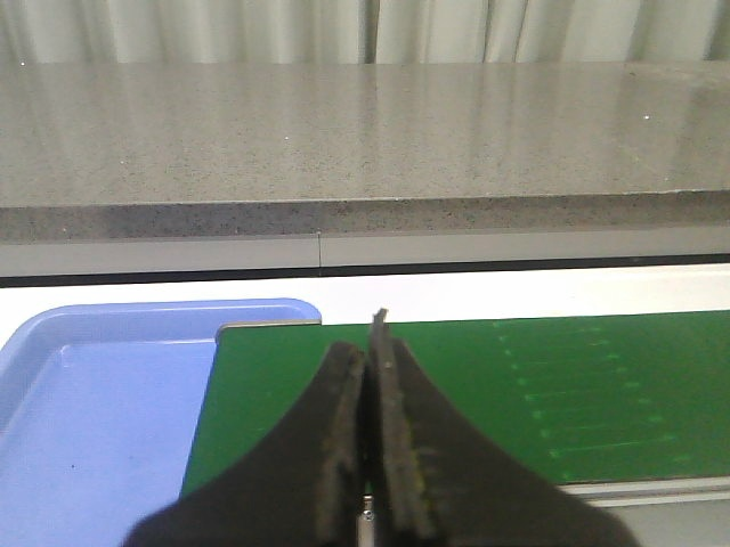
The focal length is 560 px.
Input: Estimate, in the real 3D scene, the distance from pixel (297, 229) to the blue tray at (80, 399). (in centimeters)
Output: 24.7 centimeters.
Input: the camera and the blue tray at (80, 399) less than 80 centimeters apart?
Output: Yes.
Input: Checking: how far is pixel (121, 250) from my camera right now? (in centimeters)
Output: 58.5 centimeters.
